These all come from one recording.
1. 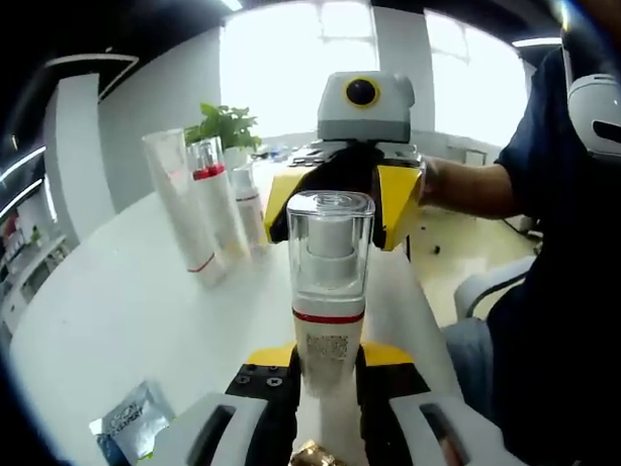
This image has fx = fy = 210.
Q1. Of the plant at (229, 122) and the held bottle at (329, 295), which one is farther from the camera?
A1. the plant

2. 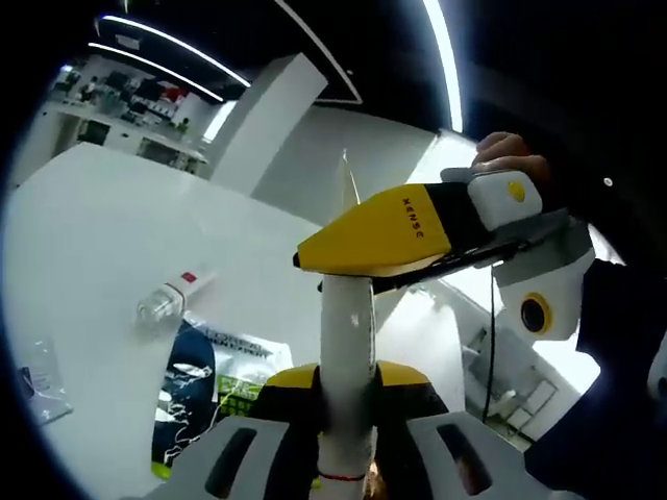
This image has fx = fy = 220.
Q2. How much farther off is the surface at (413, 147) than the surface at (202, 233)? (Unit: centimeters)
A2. approx. 208.4 centimetres

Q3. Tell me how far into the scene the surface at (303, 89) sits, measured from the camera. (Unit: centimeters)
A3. approx. 218.6 centimetres

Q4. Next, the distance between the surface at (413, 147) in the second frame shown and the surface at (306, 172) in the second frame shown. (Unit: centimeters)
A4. approx. 151.1 centimetres

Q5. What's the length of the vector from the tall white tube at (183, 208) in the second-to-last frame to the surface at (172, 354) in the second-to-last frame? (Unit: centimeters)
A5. approx. 14.5 centimetres

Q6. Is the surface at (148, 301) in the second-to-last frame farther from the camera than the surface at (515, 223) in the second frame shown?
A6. yes

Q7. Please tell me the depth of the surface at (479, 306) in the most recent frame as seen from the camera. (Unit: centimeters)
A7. approx. 205.6 centimetres

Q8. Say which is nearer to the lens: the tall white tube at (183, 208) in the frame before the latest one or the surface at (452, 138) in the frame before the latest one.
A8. the tall white tube at (183, 208) in the frame before the latest one

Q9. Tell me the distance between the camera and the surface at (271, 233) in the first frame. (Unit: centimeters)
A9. approx. 8.0 centimetres

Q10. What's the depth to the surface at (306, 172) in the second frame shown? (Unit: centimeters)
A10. approx. 295.9 centimetres

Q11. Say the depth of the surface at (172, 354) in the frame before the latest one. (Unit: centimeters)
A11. approx. 15.1 centimetres

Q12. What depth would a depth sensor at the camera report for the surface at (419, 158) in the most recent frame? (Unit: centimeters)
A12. approx. 239.2 centimetres

